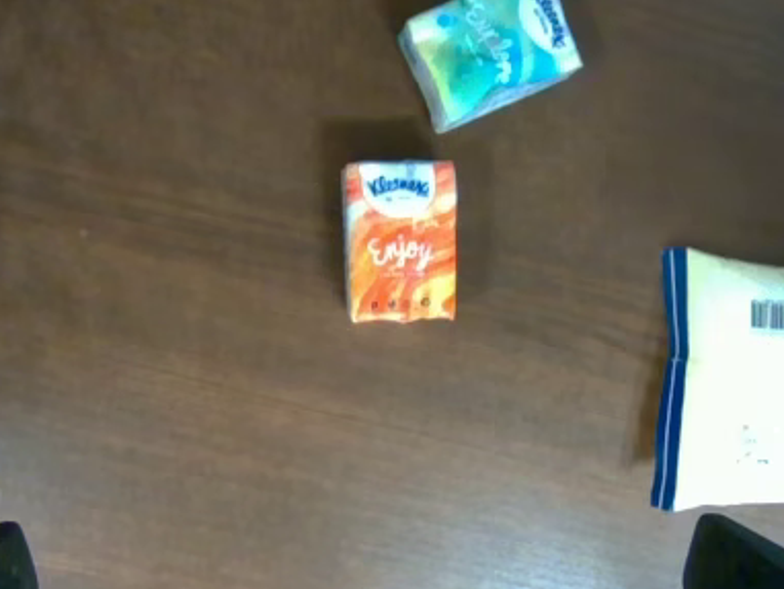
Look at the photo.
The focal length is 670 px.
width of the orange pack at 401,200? 5.0 cm
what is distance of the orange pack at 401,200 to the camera 30.8 cm
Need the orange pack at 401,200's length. 7.3 cm
